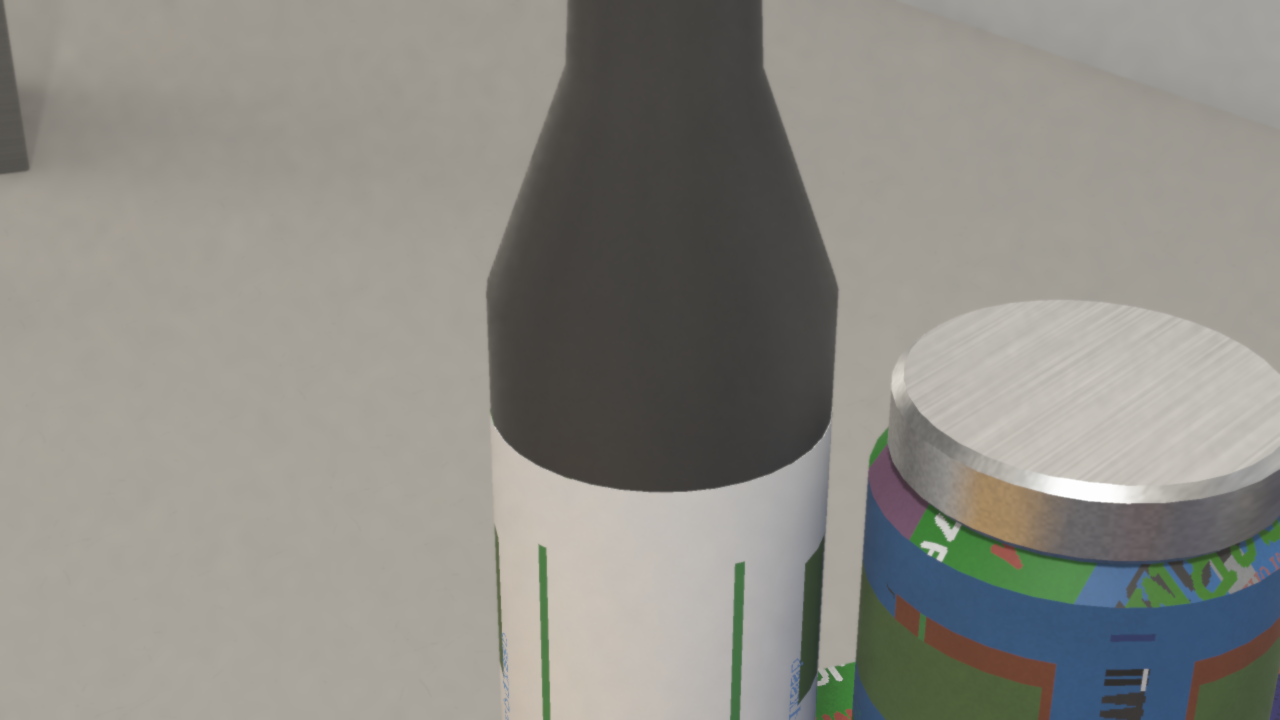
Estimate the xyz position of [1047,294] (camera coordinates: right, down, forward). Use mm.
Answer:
(535, -86, 2583)

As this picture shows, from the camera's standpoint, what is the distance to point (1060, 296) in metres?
2.578

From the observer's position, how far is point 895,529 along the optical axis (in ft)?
1.111

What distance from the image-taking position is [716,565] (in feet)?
1.076

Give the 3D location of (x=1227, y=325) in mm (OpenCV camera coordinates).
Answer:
(748, -44, 2506)

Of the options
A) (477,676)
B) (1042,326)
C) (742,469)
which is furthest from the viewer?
(477,676)

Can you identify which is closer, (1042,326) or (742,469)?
(742,469)

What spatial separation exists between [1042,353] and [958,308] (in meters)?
2.221

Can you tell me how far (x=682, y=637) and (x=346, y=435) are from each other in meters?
1.953

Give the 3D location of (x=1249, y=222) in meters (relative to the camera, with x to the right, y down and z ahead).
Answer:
(0.864, -0.195, 2.789)

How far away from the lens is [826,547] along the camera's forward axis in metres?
2.054

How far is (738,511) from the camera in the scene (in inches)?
12.78

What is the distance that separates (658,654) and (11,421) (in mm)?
2081

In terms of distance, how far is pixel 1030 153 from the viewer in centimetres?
301.5

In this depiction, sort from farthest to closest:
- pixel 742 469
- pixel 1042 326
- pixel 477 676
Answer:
pixel 477 676
pixel 1042 326
pixel 742 469

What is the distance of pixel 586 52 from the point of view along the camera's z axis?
1.002 feet

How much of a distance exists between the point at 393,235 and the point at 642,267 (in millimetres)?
2465

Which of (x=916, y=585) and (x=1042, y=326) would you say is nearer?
(x=916, y=585)

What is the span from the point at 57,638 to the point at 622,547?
1699 mm

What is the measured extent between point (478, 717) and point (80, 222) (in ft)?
4.194

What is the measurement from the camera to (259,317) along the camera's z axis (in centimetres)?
251.9

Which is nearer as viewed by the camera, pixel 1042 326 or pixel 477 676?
pixel 1042 326

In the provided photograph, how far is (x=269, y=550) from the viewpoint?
80.58 inches
